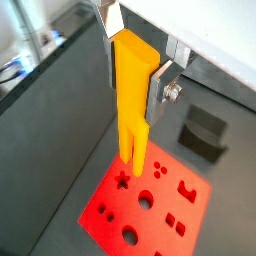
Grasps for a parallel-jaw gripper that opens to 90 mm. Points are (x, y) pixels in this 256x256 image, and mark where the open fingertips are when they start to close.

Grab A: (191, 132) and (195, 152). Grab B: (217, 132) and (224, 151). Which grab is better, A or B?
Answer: A

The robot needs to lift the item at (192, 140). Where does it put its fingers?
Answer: [[209, 140], [228, 165]]

